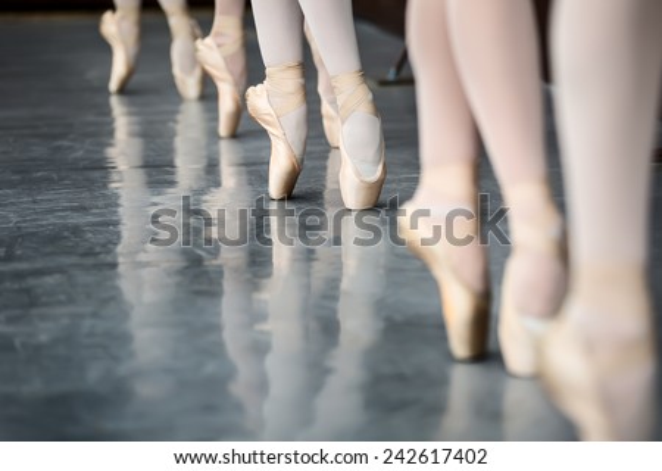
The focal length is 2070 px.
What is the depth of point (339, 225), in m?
3.113
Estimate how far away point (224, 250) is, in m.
2.965
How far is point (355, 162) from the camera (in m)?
3.160
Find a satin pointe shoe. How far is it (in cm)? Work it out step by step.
Location: (511, 302)
Edge pixels: (517, 376), (545, 184)
Span in the image = √((545 − 517)² + (376 − 184)²) = 194 px
Physical span ≈ 21.0 cm
Depth = focal length × physical span / span in the image = 2070 × 21.0 / 194 = 224.1 cm
